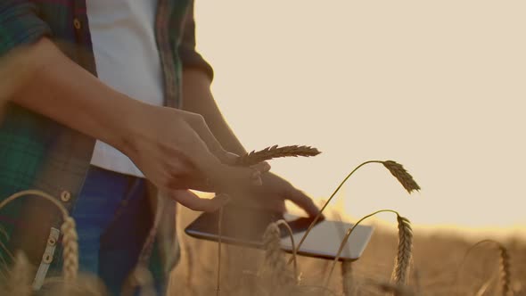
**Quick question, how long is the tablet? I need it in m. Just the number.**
0.2

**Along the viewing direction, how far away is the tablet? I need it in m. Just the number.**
1.6

